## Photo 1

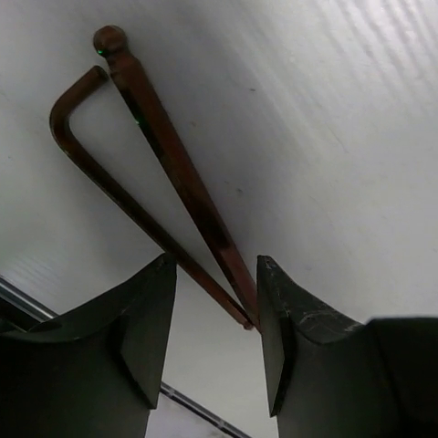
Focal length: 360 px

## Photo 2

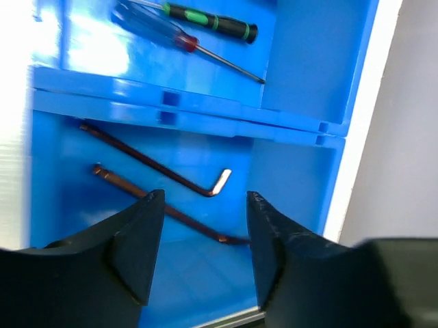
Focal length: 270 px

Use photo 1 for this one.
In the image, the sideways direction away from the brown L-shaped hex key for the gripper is right.
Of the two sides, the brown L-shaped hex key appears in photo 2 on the left.
